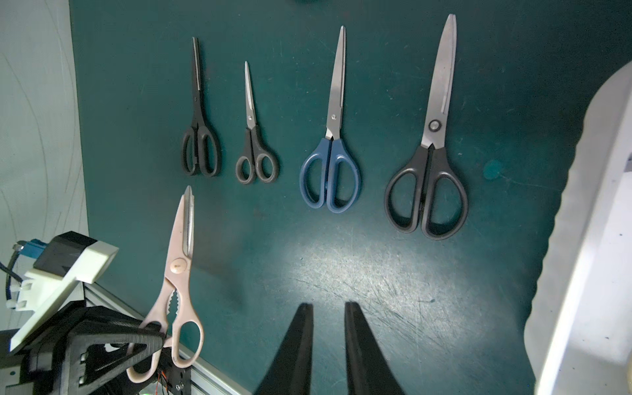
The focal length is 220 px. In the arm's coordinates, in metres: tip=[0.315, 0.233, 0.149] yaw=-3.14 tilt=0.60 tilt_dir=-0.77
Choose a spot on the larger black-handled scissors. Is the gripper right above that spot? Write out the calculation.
Larger black-handled scissors: at (429, 164)
Where the gripper would land: (320, 320)
Gap right in the picture ≈ 0.039 m
Gap up in the picture ≈ 0.070 m
Picture right, in the arm's axes = (cos(yaw), sin(yaw)) = (cos(-3.14), sin(-3.14)) = (-1.000, -0.002)
Picture up, in the arm's axes = (-sin(yaw), cos(yaw)) = (0.002, -1.000)
Move = gap right × picture right + gap up × picture up = 0.039 × (-1.000, -0.002) + 0.070 × (0.002, -1.000) = (-0.039, -0.070) m
New position = tip + move = (0.315, 0.233) + (-0.039, -0.070) = (0.276, 0.163) m
Length of the move = √((-0.039)² + (-0.070)²) = 0.080 m
Lined up (within 0.02 m)? 0.080 ≥ 0.02, so no
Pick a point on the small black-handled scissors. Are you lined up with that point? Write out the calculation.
Small black-handled scissors: at (254, 147)
Where the gripper would land: (320, 320)
Gap right in the picture ≈ -0.152 m
Gap up in the picture ≈ 0.092 m
Picture right, in the arm's axes = (cos(yaw), sin(yaw)) = (cos(-3.14), sin(-3.14)) = (-1.000, -0.002)
Picture up, in the arm's axes = (-sin(yaw), cos(yaw)) = (0.002, -1.000)
Move = gap right × picture right + gap up × picture up = -0.152 × (-1.000, -0.002) + 0.092 × (0.002, -1.000) = (0.152, -0.092) m
New position = tip + move = (0.315, 0.233) + (0.152, -0.092) = (0.467, 0.141) m
Length of the move = √(0.152² + (-0.092)²) = 0.178 m
Lined up (within 0.02 m)? 0.178 ≥ 0.02, so no
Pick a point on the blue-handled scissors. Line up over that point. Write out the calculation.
Blue-handled scissors: at (331, 154)
Where the gripper would land: (320, 320)
Gap right in the picture ≈ -0.050 m (as if seen from straight overhead; perspective puts the point's pixel right of the landing spot)
Gap up in the picture ≈ 0.081 m
Picture right, in the arm's axes = (cos(yaw), sin(yaw)) = (cos(-3.14), sin(-3.14)) = (-1.000, -0.002)
Picture up, in the arm's axes = (-sin(yaw), cos(yaw)) = (0.002, -1.000)
Move = gap right × picture right + gap up × picture up = -0.050 × (-1.000, -0.002) + 0.081 × (0.002, -1.000) = (0.050, -0.081) m
New position = tip + move = (0.315, 0.233) + (0.050, -0.081) = (0.365, 0.152) m
Length of the move = √(0.050² + (-0.081)²) = 0.095 m
Lined up to begin with (within 0.02 m)? 0.095 ≥ 0.02, so no
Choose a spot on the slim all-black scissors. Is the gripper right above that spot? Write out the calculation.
Slim all-black scissors: at (199, 136)
Where the gripper would land: (320, 320)
Gap right in the picture ≈ -0.248 m
Gap up in the picture ≈ 0.111 m
Picture right, in the arm's axes = (cos(yaw), sin(yaw)) = (cos(-3.14), sin(-3.14)) = (-1.000, -0.002)
Picture up, in the arm's axes = (-sin(yaw), cos(yaw)) = (0.002, -1.000)
Move = gap right × picture right + gap up × picture up = -0.248 × (-1.000, -0.002) + 0.111 × (0.002, -1.000) = (0.248, -0.111) m
New position = tip + move = (0.315, 0.233) + (0.248, -0.111) = (0.563, 0.122) m
Length of the move = √(0.248² + (-0.111)²) = 0.272 m
Lined up (within 0.02 m)? 0.272 ≥ 0.02, so no
